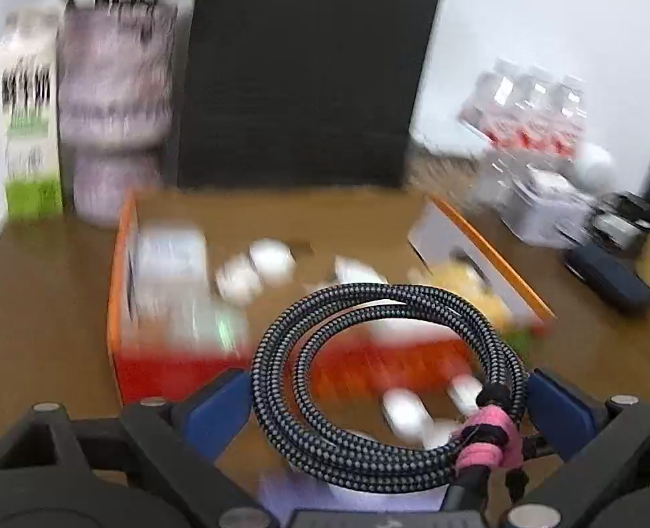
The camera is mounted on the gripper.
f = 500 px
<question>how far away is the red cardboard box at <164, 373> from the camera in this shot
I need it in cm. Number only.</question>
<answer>28.1</answer>
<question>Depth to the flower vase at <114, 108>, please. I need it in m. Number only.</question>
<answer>0.444</answer>
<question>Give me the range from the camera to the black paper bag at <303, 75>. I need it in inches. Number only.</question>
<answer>18.9</answer>
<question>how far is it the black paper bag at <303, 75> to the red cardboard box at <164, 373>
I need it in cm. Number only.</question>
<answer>33.2</answer>
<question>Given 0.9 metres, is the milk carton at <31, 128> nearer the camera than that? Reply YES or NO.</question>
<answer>YES</answer>
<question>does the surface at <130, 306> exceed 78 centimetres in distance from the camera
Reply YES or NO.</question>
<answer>NO</answer>
